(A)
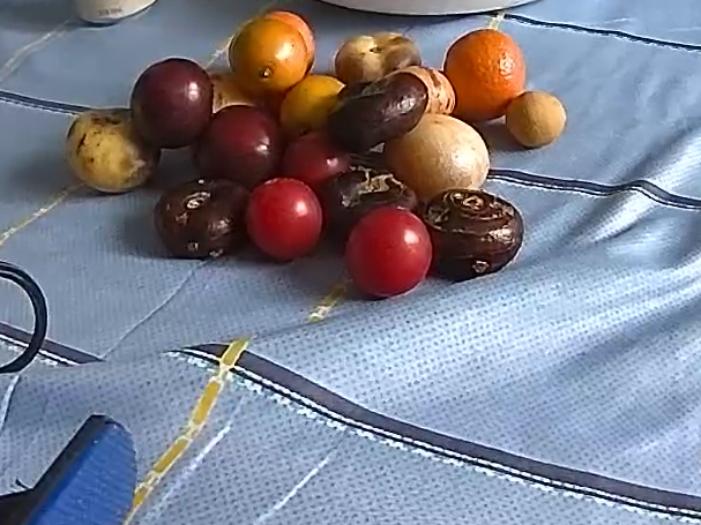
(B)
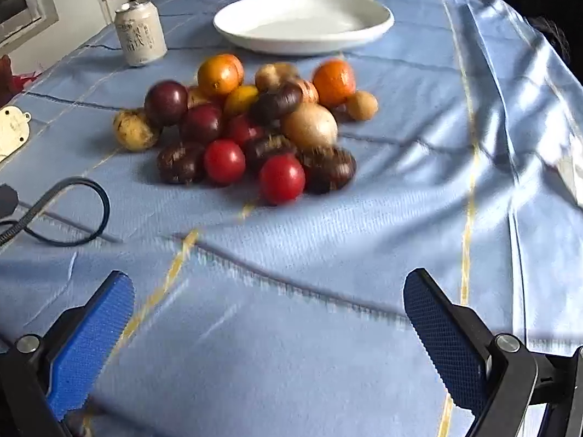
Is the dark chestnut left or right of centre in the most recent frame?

Left.

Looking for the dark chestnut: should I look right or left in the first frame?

Right.

